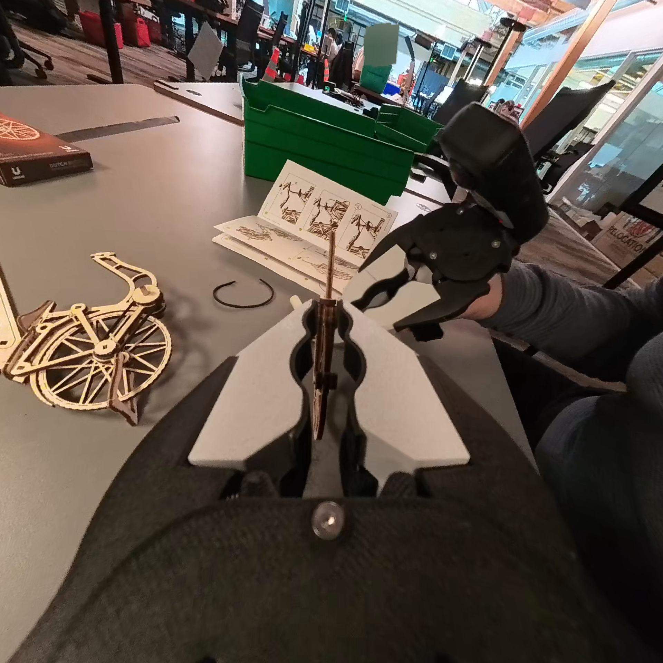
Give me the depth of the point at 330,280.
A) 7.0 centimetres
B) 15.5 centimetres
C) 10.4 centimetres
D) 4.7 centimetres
B
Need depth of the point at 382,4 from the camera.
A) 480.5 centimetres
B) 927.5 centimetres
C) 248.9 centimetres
A
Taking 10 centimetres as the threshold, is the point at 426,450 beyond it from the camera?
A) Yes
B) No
B
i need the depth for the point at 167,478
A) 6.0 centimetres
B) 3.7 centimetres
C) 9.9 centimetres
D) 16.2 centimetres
A
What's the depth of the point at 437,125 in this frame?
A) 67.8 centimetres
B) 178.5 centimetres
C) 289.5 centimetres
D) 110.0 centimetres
D
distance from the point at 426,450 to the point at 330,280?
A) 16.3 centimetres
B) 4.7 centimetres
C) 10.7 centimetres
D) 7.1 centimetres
C
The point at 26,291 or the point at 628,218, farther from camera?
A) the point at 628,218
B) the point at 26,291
A
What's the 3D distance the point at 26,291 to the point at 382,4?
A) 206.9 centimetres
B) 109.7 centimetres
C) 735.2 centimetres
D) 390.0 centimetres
C
